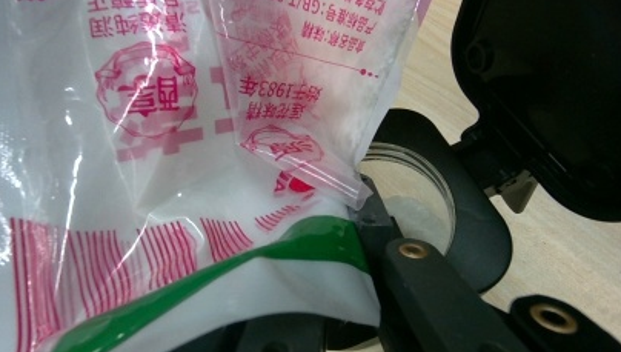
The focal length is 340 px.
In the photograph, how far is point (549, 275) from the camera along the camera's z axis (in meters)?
0.160

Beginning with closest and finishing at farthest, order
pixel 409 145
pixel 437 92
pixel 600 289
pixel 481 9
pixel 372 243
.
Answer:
1. pixel 372 243
2. pixel 481 9
3. pixel 409 145
4. pixel 600 289
5. pixel 437 92

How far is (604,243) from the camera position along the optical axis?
16.0cm

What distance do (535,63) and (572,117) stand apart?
0.017 metres

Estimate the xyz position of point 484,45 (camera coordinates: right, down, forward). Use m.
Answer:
(0.055, -0.041, 0.104)

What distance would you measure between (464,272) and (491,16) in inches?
2.98

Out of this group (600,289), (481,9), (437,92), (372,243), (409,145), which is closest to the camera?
(372,243)

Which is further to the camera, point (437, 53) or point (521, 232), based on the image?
point (437, 53)

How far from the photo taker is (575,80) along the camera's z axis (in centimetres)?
7.9

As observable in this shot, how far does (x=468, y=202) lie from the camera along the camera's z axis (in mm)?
106

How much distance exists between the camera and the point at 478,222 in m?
0.102

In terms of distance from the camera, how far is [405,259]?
68 mm

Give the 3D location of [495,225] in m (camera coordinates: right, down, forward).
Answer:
(0.056, 0.015, 0.100)

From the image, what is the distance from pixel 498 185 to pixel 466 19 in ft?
0.178

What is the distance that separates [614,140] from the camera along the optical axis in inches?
2.94

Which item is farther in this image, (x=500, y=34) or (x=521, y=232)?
(x=521, y=232)

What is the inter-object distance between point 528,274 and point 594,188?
0.101 meters

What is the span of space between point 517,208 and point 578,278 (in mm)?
47

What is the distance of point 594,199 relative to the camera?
0.266 ft

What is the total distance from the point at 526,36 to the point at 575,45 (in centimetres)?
1.5

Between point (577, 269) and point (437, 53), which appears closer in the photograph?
point (577, 269)

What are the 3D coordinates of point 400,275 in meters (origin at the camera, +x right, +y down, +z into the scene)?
(0.017, 0.019, 0.062)

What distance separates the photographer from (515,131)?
0.102m
